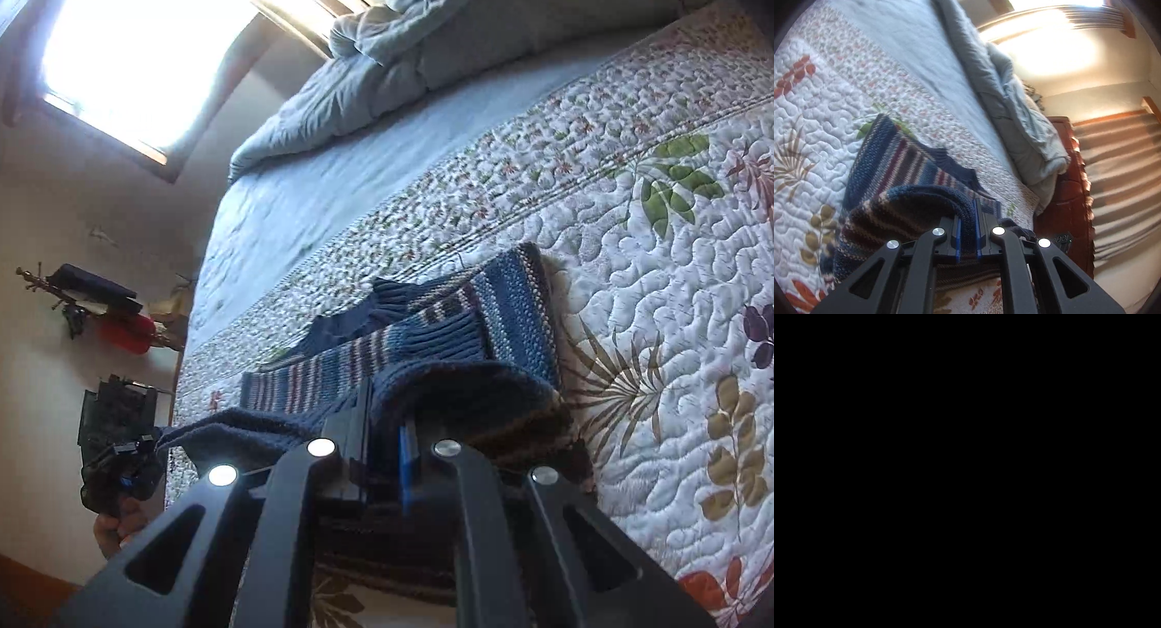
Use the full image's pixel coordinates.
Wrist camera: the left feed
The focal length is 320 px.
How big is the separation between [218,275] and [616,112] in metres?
1.100

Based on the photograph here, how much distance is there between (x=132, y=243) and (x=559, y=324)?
9.999 feet

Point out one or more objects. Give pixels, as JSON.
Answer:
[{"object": "quilt", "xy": [665, 292]}]

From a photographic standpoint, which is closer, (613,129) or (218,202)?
(613,129)

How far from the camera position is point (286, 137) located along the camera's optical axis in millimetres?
793

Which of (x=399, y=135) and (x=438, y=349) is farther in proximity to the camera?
(x=399, y=135)

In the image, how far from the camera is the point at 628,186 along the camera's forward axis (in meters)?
0.197

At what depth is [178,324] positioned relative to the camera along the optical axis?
2.100 meters

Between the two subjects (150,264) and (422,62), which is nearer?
(422,62)

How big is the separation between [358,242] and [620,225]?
0.354m

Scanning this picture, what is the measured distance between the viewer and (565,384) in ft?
0.656

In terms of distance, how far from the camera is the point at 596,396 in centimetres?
17.9

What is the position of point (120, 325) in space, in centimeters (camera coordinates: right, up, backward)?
(-191.8, -9.4, -166.9)

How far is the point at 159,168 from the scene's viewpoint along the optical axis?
1599 millimetres

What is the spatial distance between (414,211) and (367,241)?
8.6 cm

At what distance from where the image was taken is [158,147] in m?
1.512

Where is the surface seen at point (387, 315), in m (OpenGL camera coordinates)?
(-0.001, -0.002, -0.347)

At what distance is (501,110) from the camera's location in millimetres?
337
